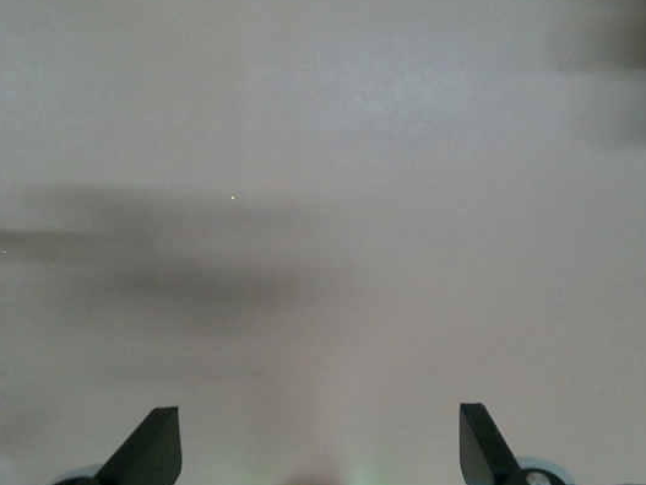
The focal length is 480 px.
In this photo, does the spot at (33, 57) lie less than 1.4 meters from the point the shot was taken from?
Yes
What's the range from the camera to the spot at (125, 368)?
0.696 meters
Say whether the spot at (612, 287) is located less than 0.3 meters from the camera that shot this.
No
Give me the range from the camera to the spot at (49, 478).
0.740 meters
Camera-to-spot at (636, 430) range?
0.703 meters
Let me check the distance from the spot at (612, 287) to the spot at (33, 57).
0.829 meters
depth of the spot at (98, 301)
0.675 meters
